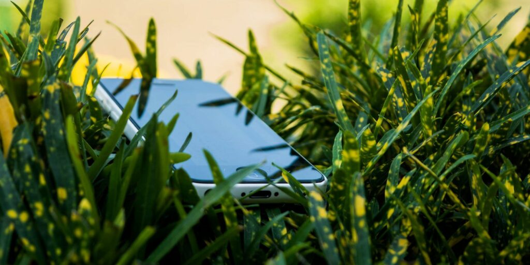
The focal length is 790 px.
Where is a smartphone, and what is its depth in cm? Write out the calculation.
Position in the image: (215, 135)
Endpoints: (104, 78), (325, 190)
Span in the image = √((325 - 104)² + (190 - 78)²) = 248 px
True span ≈ 13.5 cm
Depth = focal length · true span / span in the image = 790 · 13.5 / 248 = 43.0 cm
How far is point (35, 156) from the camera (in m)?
0.30
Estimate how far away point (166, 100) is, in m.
0.48
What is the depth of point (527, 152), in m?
0.40
